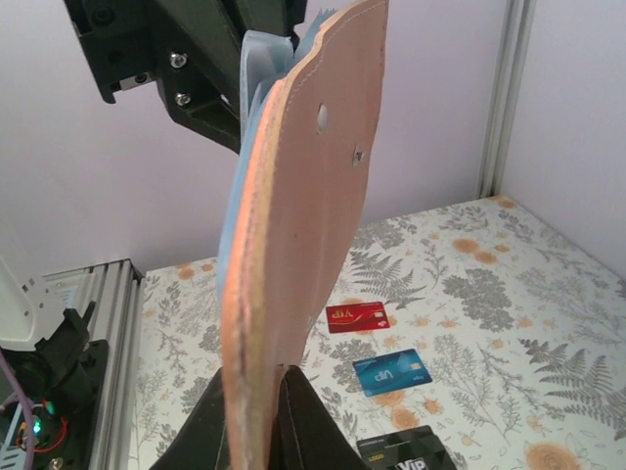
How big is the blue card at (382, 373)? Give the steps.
Actual span ≈ 8.4 cm
Edge pixels: (359, 379), (423, 364)
Span in pixels = √((423 - 359)² + (379 - 364)²) = 66 px
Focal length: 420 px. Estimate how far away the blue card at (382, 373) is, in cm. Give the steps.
Depth = focal length · actual span / span in pixels = 420 · 8.4 / 66 = 53.5 cm
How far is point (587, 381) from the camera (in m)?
0.480
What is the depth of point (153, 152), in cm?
70.9
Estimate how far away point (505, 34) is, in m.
0.680
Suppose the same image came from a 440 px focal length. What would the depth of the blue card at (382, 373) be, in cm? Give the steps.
Depth = focal length · actual span / span in pixels = 440 · 8.4 / 66 = 56.0 cm
